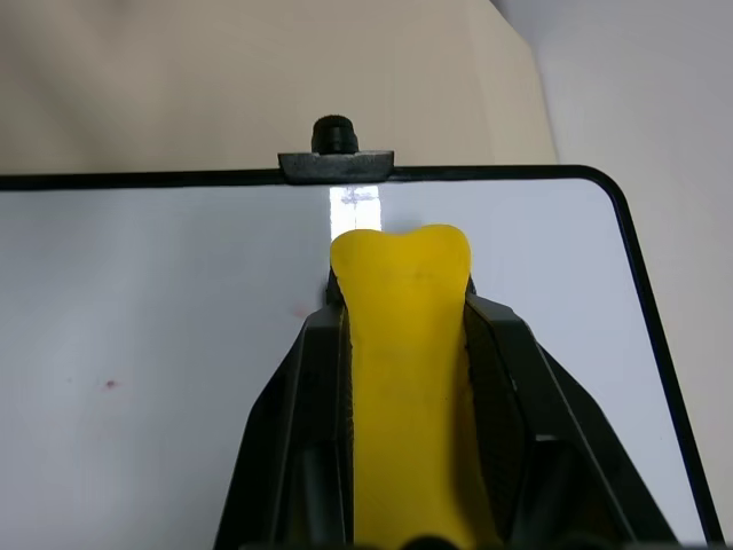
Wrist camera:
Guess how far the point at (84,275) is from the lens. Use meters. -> 0.104
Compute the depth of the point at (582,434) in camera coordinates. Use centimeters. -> 6.2
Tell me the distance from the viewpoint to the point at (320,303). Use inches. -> 4.4
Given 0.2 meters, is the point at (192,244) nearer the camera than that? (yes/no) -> Yes.
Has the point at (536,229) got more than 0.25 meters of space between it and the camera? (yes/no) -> No.
